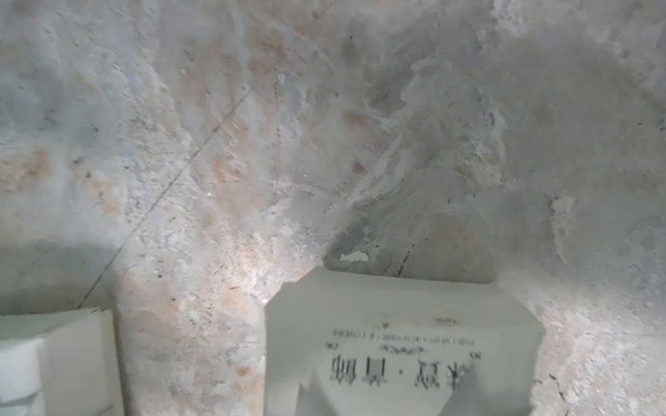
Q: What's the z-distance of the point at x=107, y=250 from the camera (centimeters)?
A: 18.4
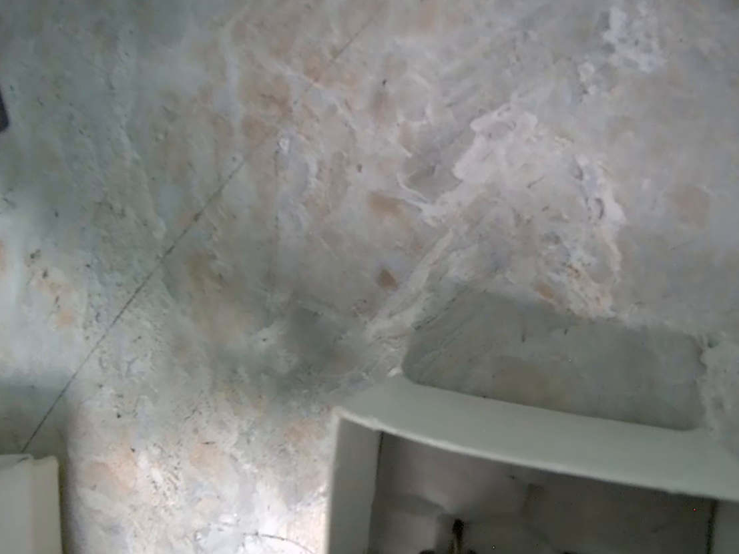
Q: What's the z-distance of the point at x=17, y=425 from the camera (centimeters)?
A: 16.2
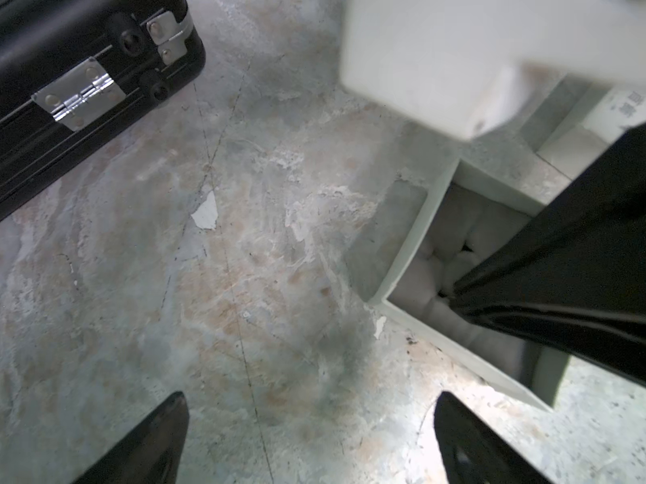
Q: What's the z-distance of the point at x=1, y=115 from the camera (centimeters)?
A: 11.3
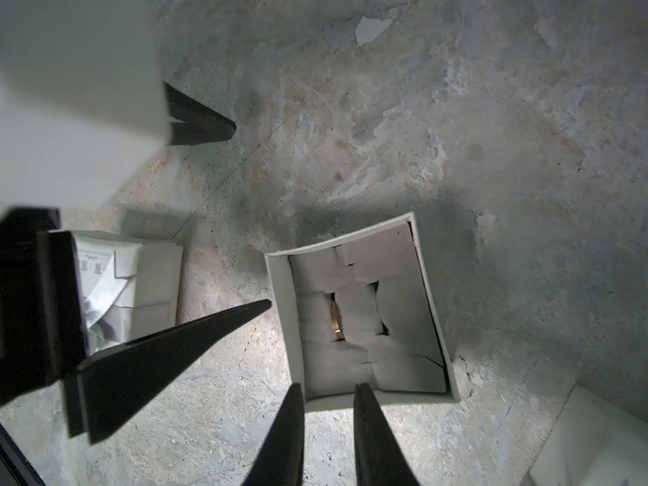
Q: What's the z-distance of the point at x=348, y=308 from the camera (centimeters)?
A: 14.2
